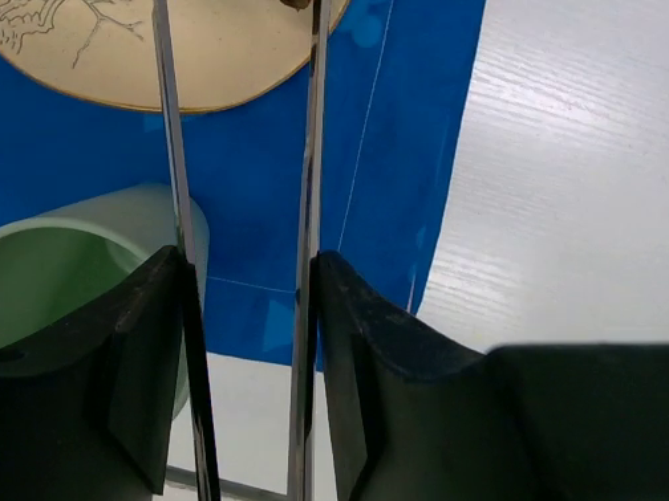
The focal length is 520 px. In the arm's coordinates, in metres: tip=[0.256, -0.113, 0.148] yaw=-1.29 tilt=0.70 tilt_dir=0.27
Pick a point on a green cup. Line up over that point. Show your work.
Green cup: pixel (37, 268)
Spot straight below the gripper: (261, 186)
Error right in the image ≈ -0.090 m
Error up in the image ≈ -0.021 m
Image right, in the arm's axes = (cos(yaw), sin(yaw)) = (cos(-1.29), sin(-1.29)) = (0.277, -0.961)
Image up, in the arm's axes = (-sin(yaw), cos(yaw)) = (0.961, 0.277)
Move = error right × image right + error up × image up = -0.090 × (0.277, -0.961) + (-0.021) × (0.961, 0.277) = (-0.045, 0.081) m
Goal = tip + move = (0.256, -0.113) + (-0.045, 0.081) = (0.211, -0.032) m
Length of the move = √((-0.045)² + 0.081²) = 0.093 m
Lined up before the move (within 0.02 m)? 0.093 ≥ 0.02, so no
